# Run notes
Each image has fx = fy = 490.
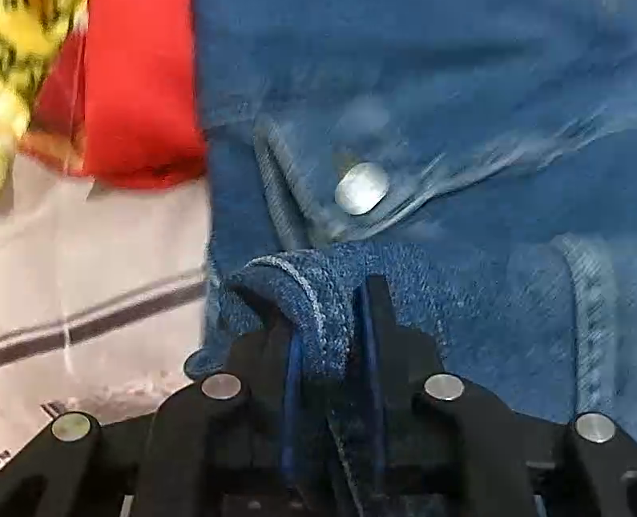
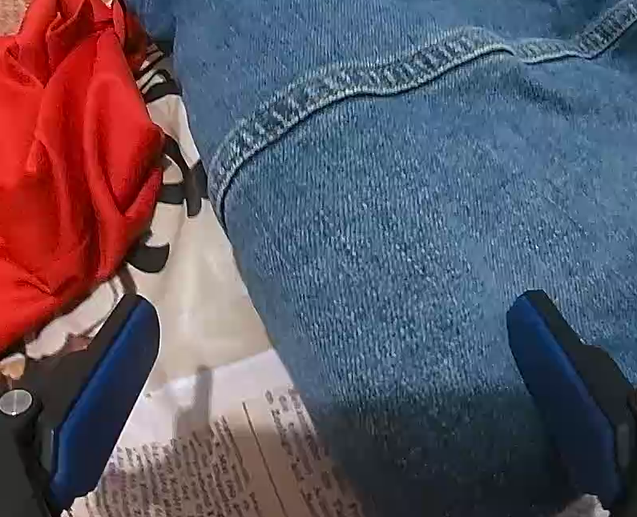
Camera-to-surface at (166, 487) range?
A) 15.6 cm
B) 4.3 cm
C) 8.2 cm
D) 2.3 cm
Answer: A
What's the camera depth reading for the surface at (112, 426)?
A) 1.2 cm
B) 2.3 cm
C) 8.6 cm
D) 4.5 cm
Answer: C
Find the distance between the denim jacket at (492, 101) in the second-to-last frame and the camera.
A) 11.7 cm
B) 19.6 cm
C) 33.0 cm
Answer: B
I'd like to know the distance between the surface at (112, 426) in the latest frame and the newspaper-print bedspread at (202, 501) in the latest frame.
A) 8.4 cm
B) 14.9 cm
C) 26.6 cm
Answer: A
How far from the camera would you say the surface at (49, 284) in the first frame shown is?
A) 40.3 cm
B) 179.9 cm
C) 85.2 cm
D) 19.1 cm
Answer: D
